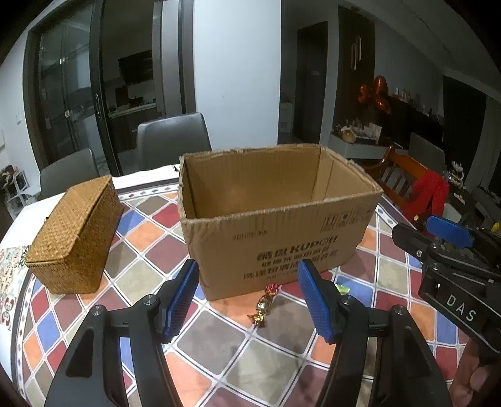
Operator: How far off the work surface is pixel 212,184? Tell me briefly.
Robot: Its height is 9.9 cm.
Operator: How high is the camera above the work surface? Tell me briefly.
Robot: It's 25.2 cm up.
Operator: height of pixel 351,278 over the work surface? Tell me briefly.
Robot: It's 0.0 cm up.
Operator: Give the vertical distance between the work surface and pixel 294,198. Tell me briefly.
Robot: It's 4.6 cm up.
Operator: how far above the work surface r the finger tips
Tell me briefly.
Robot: I'd estimate 14.2 cm.
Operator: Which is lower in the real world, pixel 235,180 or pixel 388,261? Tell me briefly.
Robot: It's pixel 388,261.
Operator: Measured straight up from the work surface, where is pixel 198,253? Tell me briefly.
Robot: It's 11.3 cm up.
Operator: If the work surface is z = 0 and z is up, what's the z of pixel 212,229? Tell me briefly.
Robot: Its height is 14.1 cm.
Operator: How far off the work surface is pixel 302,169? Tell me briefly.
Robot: It's 10.7 cm up.
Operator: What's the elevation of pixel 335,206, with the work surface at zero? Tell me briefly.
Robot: It's 14.2 cm up.
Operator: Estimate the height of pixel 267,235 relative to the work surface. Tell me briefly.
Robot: It's 12.0 cm up.
